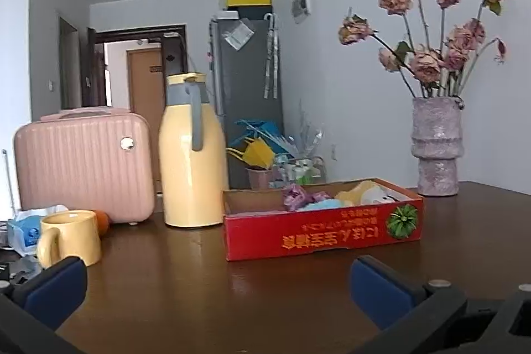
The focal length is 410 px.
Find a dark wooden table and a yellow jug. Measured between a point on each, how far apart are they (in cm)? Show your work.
Dark wooden table: at (211, 301), depth ≈ 47.2 cm
Yellow jug: at (192, 159), depth ≈ 79.6 cm
Gap in the image plane ≈ 17.4 cm
Depth gap = 79.6 − 47.2 = 32.4 cm
Straight-line distance = √(gap in the image plane² + depth gap²) = √(17.4² + 32.4²) = 36.8 cm
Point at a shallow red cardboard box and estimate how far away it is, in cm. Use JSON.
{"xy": [325, 232], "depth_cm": 59.9}
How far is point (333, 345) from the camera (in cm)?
34.7
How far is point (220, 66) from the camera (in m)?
3.372
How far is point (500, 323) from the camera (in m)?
0.068
